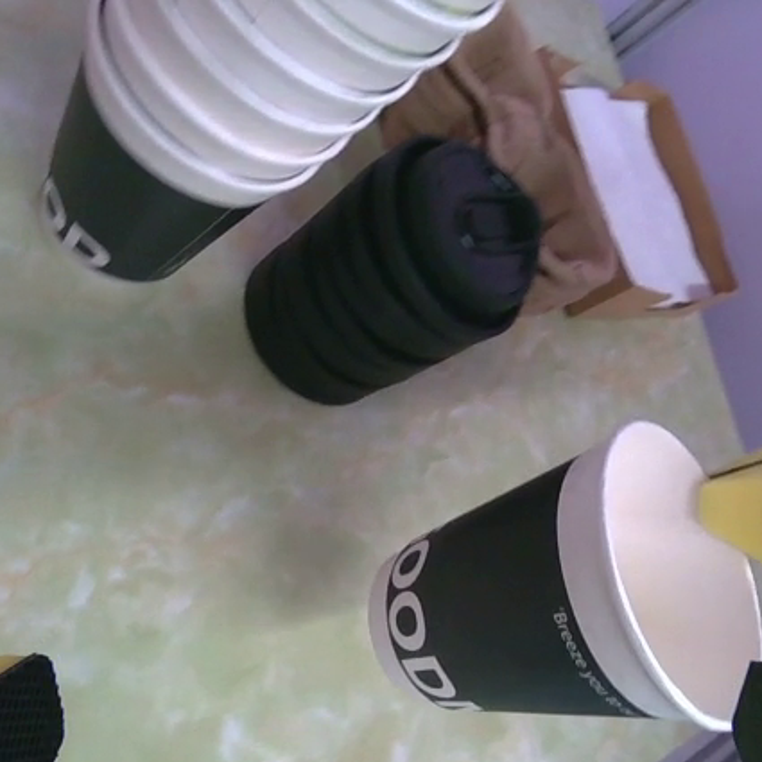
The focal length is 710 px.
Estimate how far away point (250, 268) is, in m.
0.363
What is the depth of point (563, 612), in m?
0.188
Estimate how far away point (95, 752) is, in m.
0.254
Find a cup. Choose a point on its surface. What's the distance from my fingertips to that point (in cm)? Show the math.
Where the fingertips would meet: pixel (395, 650), depth ~ 9.5 cm
Cup: pixel (580, 596), depth ~ 18.4 cm
Forward = object depth - fingertip depth = 18.4 - 9.5 = 8.9 cm
Right of the fingertips ~ 4.9 cm
Down from the fingertips ~ 1.4 cm
Distance = sqrt(forward**2 + right**2 + down**2) = sqrt(8.9**2 + 4.9**2 + 1.4**2) = 10.3 cm
